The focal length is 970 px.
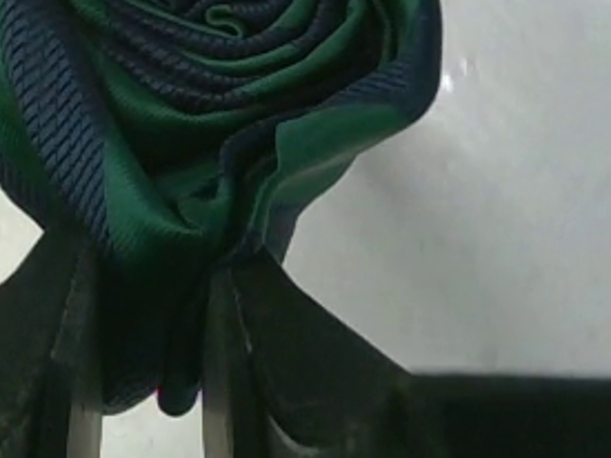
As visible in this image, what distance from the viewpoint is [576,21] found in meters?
0.27

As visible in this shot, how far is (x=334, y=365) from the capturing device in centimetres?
8.8

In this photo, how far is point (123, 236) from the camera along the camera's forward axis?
0.376 ft

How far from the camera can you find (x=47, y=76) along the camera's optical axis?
0.395 ft

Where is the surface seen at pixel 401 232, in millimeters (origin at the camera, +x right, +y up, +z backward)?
(25, 0, -275)

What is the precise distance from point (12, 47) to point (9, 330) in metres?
0.05

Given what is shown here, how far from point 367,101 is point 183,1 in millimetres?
33

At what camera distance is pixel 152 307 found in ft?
0.39

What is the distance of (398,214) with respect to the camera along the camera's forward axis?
10.81 inches

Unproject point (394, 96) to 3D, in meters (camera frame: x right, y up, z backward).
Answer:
(0.011, 0.017, -0.127)

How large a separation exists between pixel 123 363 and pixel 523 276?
169 mm

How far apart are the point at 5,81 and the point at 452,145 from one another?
17.0 cm

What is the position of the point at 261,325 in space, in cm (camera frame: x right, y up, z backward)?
(-0.5, -0.9, -9.8)

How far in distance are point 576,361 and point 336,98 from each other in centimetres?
16.9

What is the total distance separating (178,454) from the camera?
281 mm

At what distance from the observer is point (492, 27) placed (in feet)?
0.89

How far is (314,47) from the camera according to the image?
0.14 m

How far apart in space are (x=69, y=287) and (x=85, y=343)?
0.036 feet
